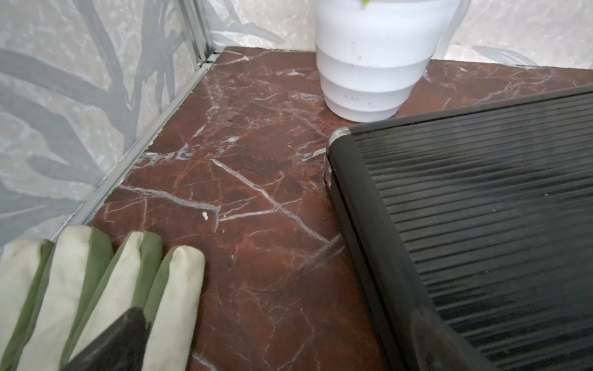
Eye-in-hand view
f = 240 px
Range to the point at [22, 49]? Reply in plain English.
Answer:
The camera is 0.210 metres from the point at [22, 49].
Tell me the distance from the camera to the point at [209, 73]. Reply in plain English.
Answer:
Maybe 0.345 metres.
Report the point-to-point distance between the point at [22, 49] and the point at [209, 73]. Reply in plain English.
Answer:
Close to 0.184 metres.
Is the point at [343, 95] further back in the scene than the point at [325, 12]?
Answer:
Yes
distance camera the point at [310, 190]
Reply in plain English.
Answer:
Looks like 0.220 metres.
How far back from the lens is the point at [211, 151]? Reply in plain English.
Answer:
Close to 0.252 metres.
